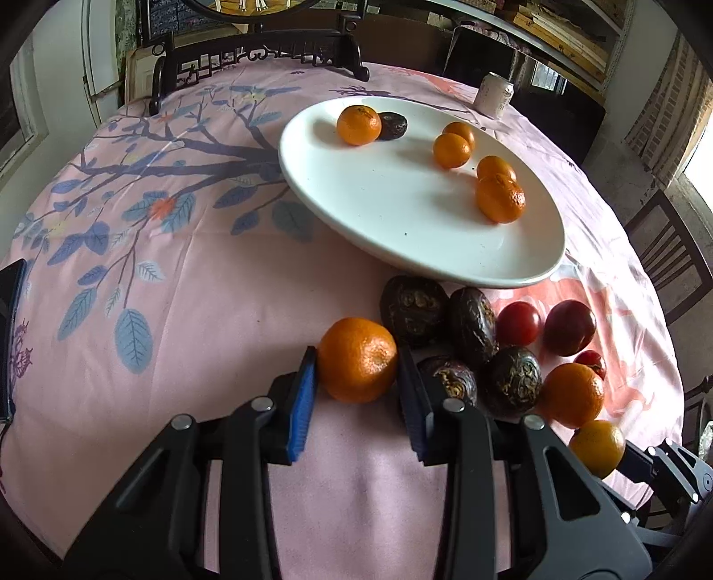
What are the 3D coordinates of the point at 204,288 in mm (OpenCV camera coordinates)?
(-88, 3, 142)

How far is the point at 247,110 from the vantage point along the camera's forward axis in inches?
10.74

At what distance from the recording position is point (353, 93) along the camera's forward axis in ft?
1.102

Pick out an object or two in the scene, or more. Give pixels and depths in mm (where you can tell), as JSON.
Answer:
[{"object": "yellow-orange fruit", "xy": [597, 446]}, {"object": "tangerine", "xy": [356, 370], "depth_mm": 105}, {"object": "white oval plate", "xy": [401, 214], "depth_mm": 192}, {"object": "phone", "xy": [9, 312]}]

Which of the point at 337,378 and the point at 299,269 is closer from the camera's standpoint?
the point at 337,378

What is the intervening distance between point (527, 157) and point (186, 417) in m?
0.473

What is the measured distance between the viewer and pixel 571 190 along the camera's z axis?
12.12 inches

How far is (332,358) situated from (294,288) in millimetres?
58

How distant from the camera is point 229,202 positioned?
0.181 meters

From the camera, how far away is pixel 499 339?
145 mm

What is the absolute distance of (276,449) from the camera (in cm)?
6.4

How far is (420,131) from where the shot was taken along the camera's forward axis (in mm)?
272

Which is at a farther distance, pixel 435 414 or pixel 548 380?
pixel 548 380

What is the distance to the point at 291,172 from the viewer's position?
15.3cm

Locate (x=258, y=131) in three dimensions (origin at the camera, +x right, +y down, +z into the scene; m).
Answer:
(-0.103, -0.159, 0.243)

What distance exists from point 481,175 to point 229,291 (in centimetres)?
22.7

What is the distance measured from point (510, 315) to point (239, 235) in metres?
0.176

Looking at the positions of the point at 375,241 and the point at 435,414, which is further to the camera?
the point at 375,241
